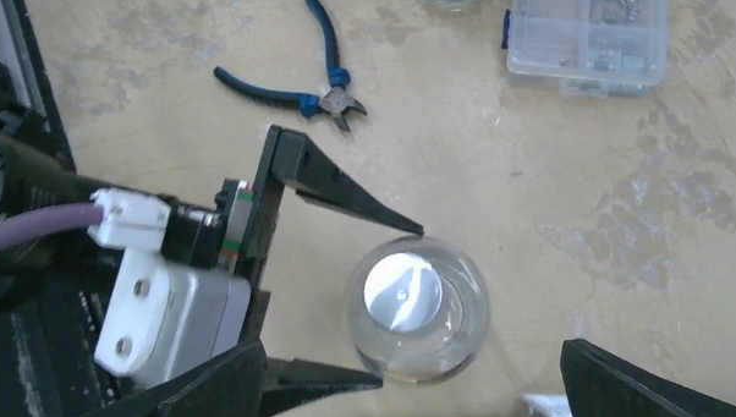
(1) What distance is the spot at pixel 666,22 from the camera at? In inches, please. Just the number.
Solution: 17.3
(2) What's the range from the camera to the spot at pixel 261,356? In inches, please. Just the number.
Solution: 5.6
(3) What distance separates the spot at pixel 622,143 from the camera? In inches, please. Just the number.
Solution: 18.1
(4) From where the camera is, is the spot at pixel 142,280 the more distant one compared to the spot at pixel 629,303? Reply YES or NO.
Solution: NO
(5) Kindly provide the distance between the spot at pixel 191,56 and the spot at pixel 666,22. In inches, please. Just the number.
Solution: 17.6
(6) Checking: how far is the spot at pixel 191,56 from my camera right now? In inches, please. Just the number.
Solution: 21.5
